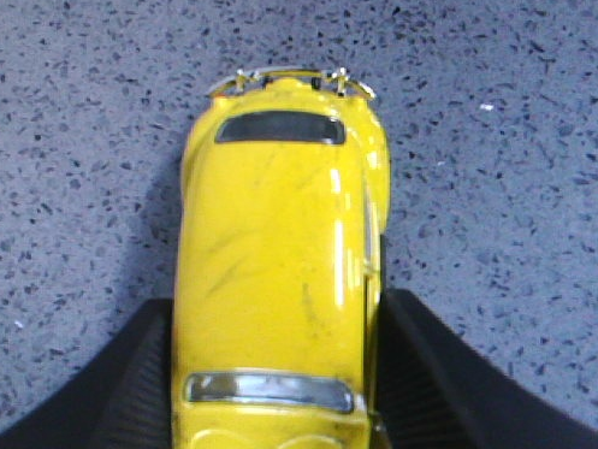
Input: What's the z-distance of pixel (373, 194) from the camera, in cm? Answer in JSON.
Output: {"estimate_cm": 13.1}
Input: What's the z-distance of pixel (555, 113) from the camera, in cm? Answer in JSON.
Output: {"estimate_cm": 15.6}
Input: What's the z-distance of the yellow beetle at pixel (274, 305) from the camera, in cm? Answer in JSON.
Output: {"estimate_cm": 10.1}
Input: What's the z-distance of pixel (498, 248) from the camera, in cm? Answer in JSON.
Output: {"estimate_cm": 15.0}
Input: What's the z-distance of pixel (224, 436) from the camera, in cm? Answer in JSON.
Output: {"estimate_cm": 10.0}
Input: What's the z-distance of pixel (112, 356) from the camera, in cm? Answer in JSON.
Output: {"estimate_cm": 9.2}
